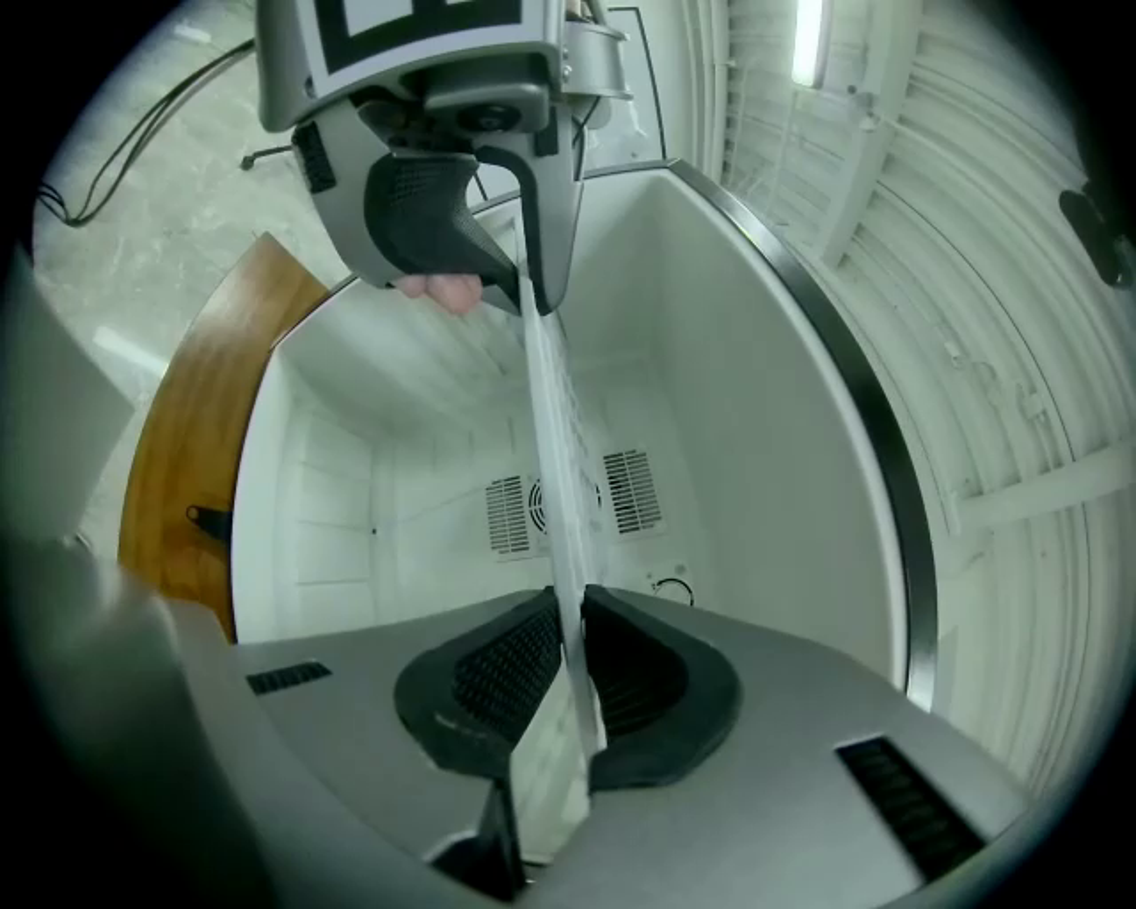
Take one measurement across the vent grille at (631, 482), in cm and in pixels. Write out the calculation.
True size ≈ 8.7 cm
Opposite edges: (625, 452), (641, 532)
Apparent size = √((641 − 625)² + (532 − 452)²) = 82 px
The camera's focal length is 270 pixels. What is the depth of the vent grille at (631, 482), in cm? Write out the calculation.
Distance from the camera = focal length × true size ÷ apparent size = 270 × 8.7 ÷ 82 = 28.6 cm
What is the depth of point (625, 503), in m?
0.276
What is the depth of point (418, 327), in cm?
22.9
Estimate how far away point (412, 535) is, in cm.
31.6
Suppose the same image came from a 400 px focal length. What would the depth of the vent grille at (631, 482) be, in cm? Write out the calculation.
Distance from the camera = focal length × true size ÷ apparent size = 400 × 8.7 ÷ 82 = 42.4 cm
